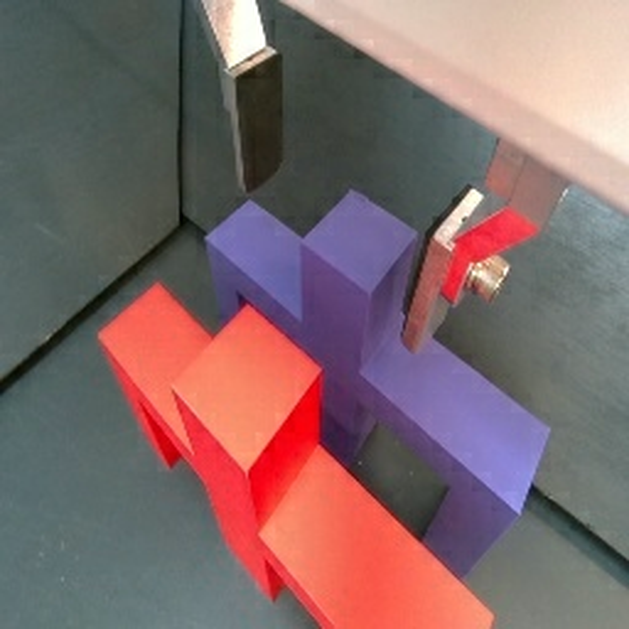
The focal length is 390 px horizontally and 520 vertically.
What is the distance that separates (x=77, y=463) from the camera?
20.1 cm

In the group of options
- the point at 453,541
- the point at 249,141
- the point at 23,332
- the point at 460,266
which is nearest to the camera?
the point at 460,266

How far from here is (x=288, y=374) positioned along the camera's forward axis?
0.356ft

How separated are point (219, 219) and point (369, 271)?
0.573 feet

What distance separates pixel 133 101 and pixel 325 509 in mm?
258

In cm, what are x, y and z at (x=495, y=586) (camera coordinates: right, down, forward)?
(8.7, 9.3, 17.5)

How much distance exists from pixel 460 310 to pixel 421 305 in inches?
3.87

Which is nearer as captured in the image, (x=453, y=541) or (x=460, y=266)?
(x=460, y=266)

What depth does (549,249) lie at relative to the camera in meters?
0.189

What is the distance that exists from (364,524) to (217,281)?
124mm

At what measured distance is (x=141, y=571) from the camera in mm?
176

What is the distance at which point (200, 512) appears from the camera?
7.49 inches

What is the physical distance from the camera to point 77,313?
0.244m

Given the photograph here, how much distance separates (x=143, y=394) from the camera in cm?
14.5

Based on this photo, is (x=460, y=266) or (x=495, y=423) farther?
(x=495, y=423)

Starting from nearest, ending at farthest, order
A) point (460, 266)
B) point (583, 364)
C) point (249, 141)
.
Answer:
1. point (460, 266)
2. point (249, 141)
3. point (583, 364)

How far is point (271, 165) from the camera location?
14.1 centimetres

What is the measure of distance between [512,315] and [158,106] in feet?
0.858

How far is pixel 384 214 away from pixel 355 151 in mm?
101

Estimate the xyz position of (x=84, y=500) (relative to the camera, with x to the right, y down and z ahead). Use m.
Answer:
(-0.112, 0.069, 0.192)

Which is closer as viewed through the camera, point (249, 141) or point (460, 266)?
point (460, 266)

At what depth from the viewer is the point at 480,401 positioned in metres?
0.143

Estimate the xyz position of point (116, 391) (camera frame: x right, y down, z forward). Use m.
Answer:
(-0.111, 0.033, 0.224)
